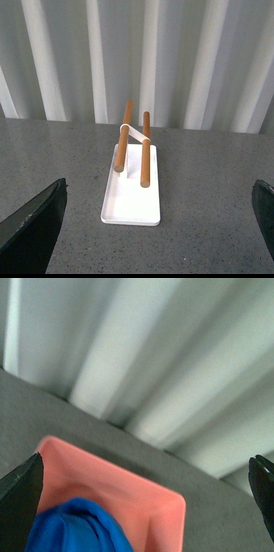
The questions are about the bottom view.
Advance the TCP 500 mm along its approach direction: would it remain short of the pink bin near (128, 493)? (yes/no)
No
